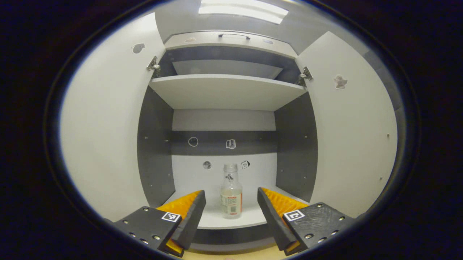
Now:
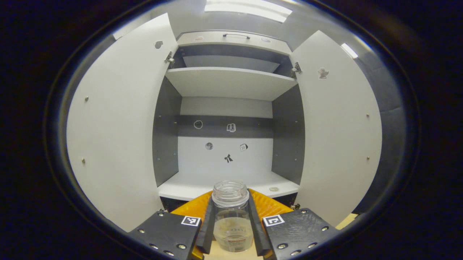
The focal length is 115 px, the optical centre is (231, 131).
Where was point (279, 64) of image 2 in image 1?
[283, 69]
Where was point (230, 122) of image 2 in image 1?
[229, 138]
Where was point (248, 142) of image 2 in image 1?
[250, 159]
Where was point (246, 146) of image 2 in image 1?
[248, 163]
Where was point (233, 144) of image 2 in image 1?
[233, 162]
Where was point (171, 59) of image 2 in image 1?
[156, 65]
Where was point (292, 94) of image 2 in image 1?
[300, 104]
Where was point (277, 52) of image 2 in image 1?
[281, 55]
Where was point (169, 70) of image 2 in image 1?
[155, 79]
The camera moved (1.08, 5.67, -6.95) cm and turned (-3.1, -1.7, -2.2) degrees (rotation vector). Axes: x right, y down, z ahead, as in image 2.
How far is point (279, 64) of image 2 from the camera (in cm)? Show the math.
Match in image 1: (283, 69)
Lens distortion: too large to triangulate
Depth ≈ 46.5 cm
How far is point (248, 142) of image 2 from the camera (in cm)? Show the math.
Match in image 1: (250, 159)
Lens distortion: too large to triangulate
Depth ≈ 59.2 cm
